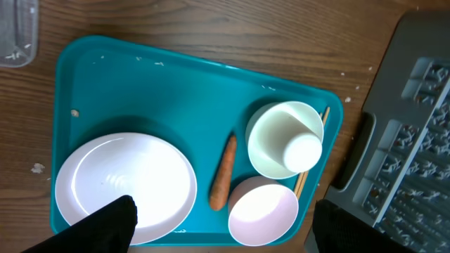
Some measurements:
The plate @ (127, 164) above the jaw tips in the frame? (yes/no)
yes
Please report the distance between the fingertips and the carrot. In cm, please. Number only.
26.4
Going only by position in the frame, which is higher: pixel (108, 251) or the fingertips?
the fingertips
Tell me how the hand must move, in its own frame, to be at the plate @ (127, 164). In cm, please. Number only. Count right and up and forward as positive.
[-13.8, -11.6, 19.4]
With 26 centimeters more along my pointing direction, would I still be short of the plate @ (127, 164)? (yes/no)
no
